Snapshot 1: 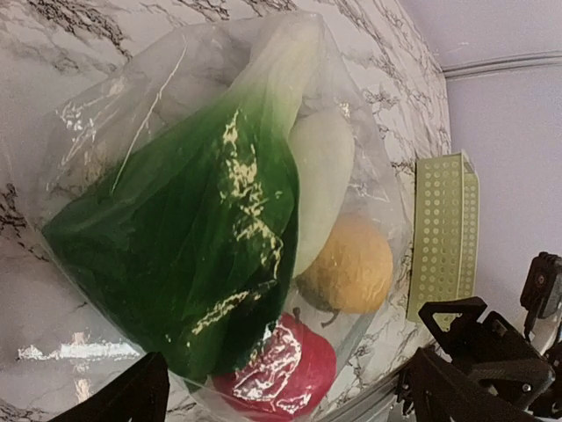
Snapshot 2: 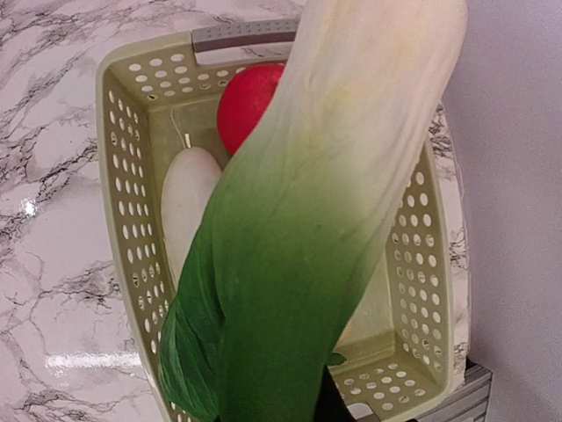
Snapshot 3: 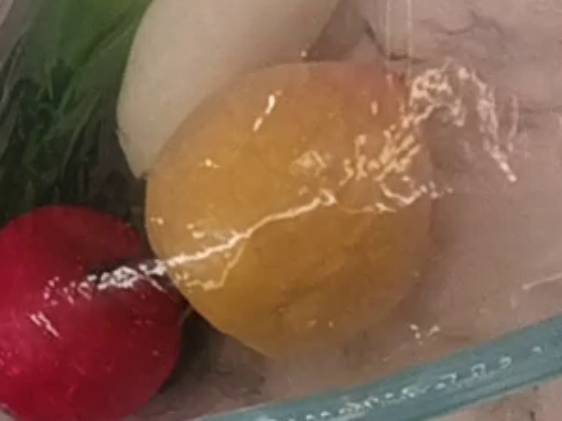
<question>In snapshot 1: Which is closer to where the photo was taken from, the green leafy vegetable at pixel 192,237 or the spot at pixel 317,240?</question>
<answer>green leafy vegetable at pixel 192,237</answer>
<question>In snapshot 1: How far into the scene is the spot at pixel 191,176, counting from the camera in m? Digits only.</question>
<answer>0.115</answer>
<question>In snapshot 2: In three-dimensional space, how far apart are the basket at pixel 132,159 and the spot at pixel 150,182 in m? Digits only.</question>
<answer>0.036</answer>
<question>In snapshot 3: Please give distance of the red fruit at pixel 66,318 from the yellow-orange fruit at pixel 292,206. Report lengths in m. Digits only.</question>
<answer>0.079</answer>
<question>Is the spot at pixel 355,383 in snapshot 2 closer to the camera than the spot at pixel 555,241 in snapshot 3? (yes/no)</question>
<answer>No.</answer>
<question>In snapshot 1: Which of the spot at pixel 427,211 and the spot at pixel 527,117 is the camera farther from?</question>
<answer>spot at pixel 527,117</answer>
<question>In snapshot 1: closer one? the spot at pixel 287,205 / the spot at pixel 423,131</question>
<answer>spot at pixel 287,205</answer>
